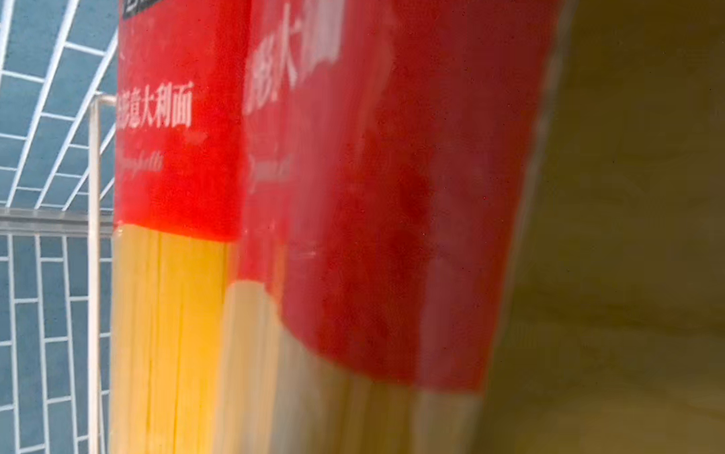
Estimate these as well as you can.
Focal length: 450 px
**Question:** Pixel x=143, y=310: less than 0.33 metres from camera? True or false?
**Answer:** True.

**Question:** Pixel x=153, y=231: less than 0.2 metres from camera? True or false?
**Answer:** True.

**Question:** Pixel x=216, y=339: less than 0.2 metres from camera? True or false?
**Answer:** True.

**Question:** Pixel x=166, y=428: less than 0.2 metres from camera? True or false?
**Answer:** True.

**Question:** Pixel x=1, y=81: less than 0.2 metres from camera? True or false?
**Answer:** False.

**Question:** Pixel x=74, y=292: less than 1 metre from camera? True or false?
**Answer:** True.

